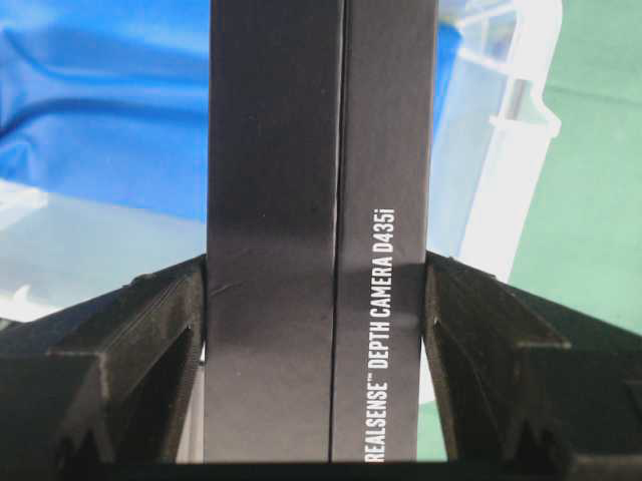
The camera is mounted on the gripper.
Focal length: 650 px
How far apart are the spot at pixel [51, 172] and the spot at pixel [159, 255] in real space, point to point? Roughly is fine. Don't use digits. -> nine centimetres
Q: distance between the spot at pixel [401, 412] and the spot at pixel [615, 242]? Roughly is fine. Don't use digits. -> twenty-nine centimetres
How far apart, point to point, are the spot at pixel [18, 451] and the spot at pixel [382, 348]? Roughly is fine. Don't use digits. -> nine centimetres
i need the depth for the spot at pixel [18, 451]
Roughly is fine. Don't use digits. -> eight centimetres
What's the camera depth reading for the spot at pixel [615, 242]? Roughly is fine. Don't use digits. -> thirty-nine centimetres
